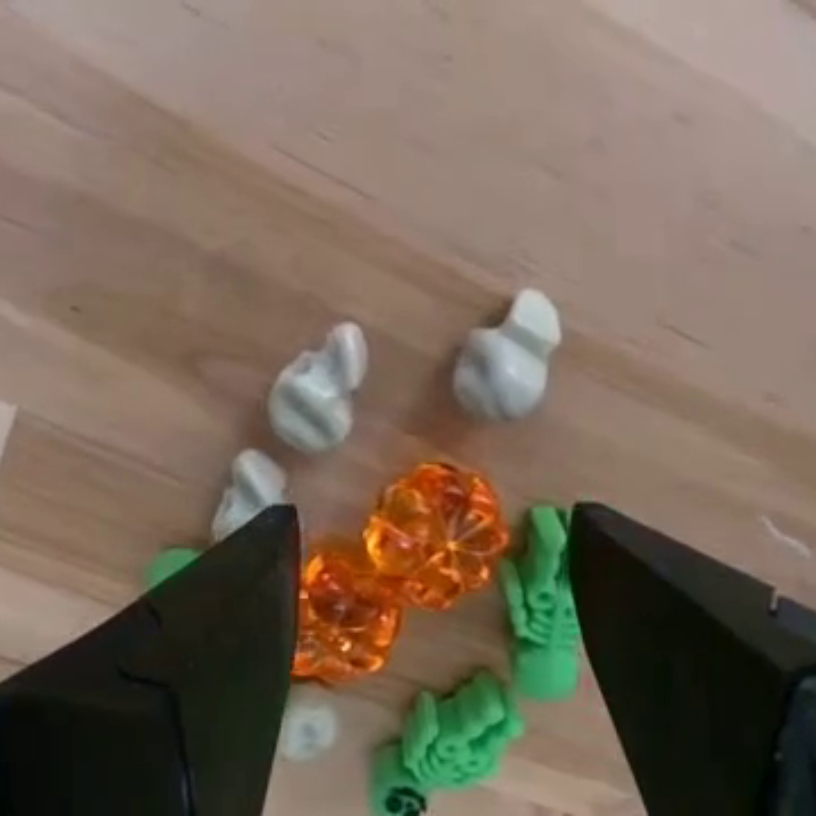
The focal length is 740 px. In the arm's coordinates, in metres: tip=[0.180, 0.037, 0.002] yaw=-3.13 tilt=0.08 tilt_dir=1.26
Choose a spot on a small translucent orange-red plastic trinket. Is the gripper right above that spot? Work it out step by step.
Small translucent orange-red plastic trinket: pixel (436, 536)
Going straight down, the gripper lands at: (445, 513)
Error right in the image ≈ -0.001 m
Error up in the image ≈ -0.003 m
Image right, in the arm's axes = (cos(yaw), sin(yaw)) = (cos(-3.13), sin(-3.13)) = (-1.000, -0.012)
Image up, in the arm's axes = (-sin(yaw), cos(yaw)) = (0.012, -1.000)
Move = error right × image right + error up × image up = -0.001 × (-1.000, -0.012) + (-0.003) × (0.012, -1.000) = (0.001, 0.003) m
Target = tip + move = (0.180, 0.037) + (0.001, 0.003) = (0.181, 0.040) m
Length of the move = √(0.001² + 0.003²) = 0.003 m
Lined up (within 0.02 m)? 0.003 < 0.02, so yes
